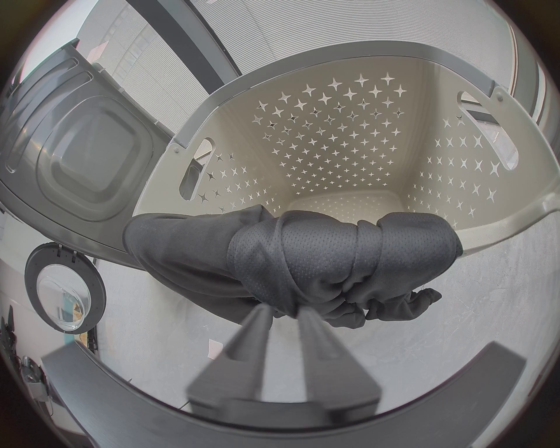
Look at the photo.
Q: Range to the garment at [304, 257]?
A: ~0.07 metres
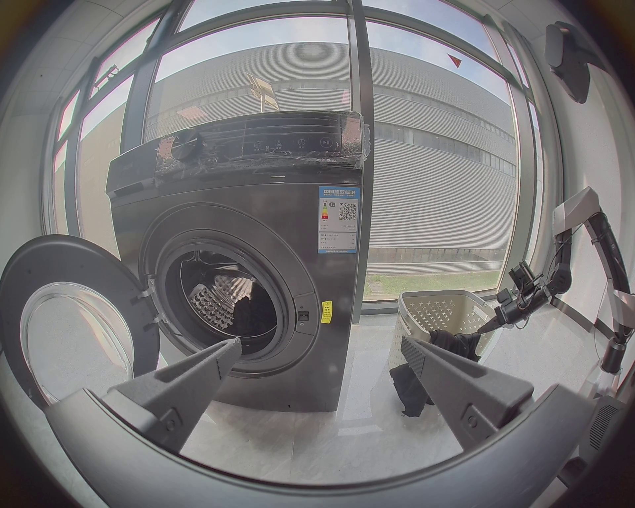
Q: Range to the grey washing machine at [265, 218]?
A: ~0.27 metres
